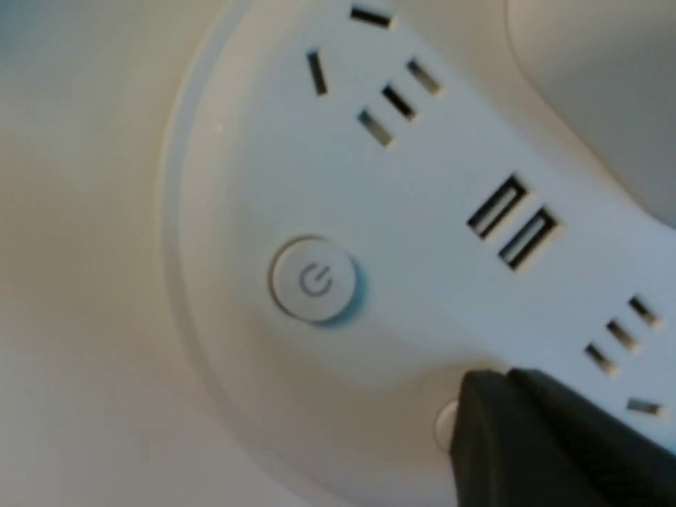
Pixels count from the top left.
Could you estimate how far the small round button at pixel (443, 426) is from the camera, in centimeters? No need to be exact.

12 centimeters

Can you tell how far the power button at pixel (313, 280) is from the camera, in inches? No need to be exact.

4 inches

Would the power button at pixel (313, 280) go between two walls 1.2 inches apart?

yes

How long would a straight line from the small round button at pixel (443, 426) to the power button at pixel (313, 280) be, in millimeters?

36 millimeters

